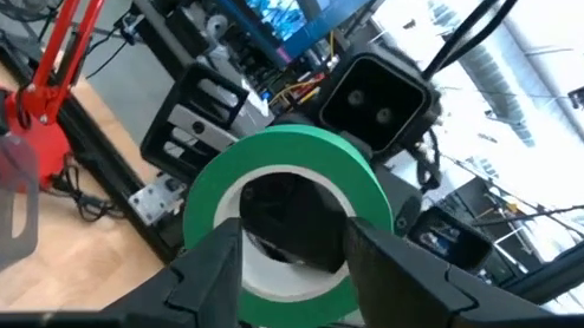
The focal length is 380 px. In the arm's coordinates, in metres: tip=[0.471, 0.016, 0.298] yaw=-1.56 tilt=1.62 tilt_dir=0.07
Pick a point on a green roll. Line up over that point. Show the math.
Green roll: pixel (296, 299)
Spot straight below the gripper: (293, 229)
Offset right in the image ≈ 0.016 m
Offset up in the image ≈ -0.005 m
Image right, in the arm's axes = (cos(yaw), sin(yaw)) = (cos(-1.56), sin(-1.56)) = (0.011, -1.000)
Image up, in the arm's axes = (-sin(yaw), cos(yaw)) = (1.000, 0.011)
Move = offset right * image right + offset up * image up = 0.016 * (0.011, -1.000) + (-0.005) * (1.000, 0.011) = (-0.005, -0.016) m
Goal = tip + move = (0.471, 0.016) + (-0.005, -0.016) = (0.466, 0.000) m
Distance to move = sqrt((-0.005)^2 + (-0.016)^2) = 0.017 m
Already lined up (within 0.02 m)? 0.017 < 0.02, so yes
